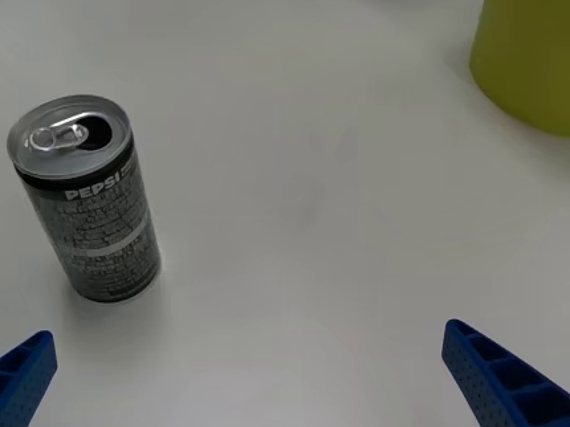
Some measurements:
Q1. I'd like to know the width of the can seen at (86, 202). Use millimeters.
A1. approximately 49 millimeters

